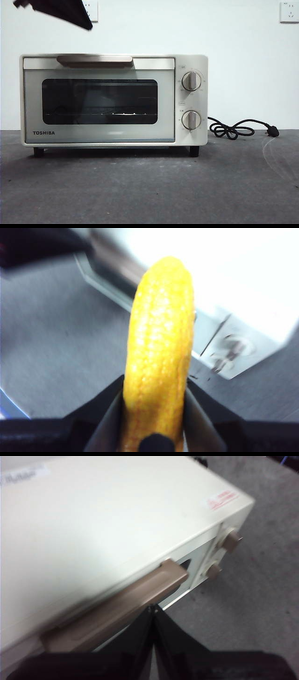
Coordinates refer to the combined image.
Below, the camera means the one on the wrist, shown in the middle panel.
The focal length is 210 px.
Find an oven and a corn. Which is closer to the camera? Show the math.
Oven: pixel (233, 284), depth ≈ 24.2 cm
Corn: pixel (158, 349), depth ≈ 9.1 cm
Depths: 9.1 < 24.2
Answer: corn
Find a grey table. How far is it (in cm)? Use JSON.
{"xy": [56, 340], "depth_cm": 43.3}
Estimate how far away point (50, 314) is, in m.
0.456
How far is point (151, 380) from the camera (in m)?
0.092
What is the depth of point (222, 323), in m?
0.257
